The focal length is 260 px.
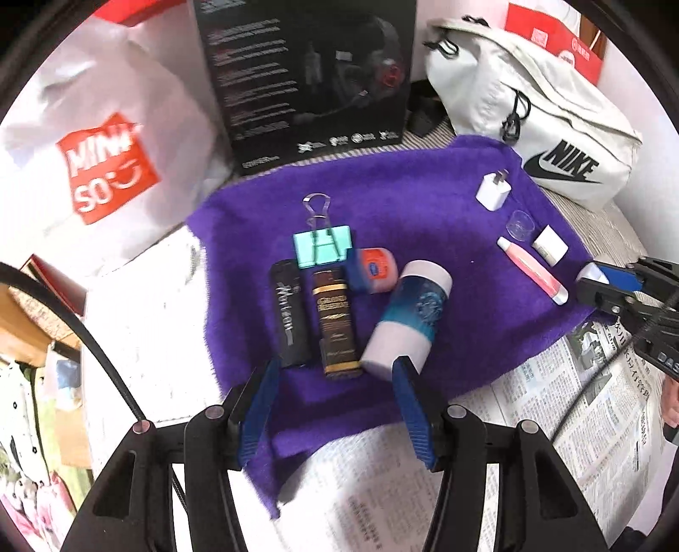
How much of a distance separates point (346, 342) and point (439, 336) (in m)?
0.067

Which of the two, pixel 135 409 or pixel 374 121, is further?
pixel 374 121

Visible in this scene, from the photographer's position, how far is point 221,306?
0.516 feet

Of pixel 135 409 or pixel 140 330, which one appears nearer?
pixel 135 409

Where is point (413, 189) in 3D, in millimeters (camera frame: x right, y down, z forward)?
(78, -106, 238)

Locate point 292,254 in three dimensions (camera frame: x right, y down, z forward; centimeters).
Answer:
(-3.5, -3.3, 20.8)

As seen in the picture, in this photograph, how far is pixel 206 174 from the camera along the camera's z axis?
229 mm

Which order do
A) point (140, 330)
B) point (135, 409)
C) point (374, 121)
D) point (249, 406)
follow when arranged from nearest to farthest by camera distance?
point (249, 406), point (135, 409), point (140, 330), point (374, 121)

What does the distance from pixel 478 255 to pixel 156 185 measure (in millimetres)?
283

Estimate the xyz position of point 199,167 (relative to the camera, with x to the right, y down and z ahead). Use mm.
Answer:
(-136, -127, 212)

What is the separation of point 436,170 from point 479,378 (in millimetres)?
205

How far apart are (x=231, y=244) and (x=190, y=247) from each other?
7.2 centimetres

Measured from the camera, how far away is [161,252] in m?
0.225

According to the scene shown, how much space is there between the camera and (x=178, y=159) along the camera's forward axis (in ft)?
0.573

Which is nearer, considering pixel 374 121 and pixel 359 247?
pixel 359 247

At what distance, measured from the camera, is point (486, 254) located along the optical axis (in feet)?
0.664

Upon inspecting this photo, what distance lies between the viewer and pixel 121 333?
0.186m

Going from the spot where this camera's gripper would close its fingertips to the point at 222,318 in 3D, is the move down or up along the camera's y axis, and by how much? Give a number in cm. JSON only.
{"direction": "up", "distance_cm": 2.0}

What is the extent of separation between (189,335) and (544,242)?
325 mm

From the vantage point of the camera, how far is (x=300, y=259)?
0.196 meters

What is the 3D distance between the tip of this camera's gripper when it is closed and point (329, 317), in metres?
0.045

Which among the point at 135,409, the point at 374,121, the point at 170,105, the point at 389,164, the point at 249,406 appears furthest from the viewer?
the point at 374,121

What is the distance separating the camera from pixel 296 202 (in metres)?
0.222

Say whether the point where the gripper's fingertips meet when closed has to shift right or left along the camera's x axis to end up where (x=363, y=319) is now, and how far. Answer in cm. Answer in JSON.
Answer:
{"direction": "right", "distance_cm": 2.0}

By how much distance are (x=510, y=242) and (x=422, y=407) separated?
0.195 meters

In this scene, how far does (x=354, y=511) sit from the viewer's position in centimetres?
12.4

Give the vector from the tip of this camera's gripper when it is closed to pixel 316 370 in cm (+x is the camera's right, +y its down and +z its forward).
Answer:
(-1.2, 1.4, 3.5)
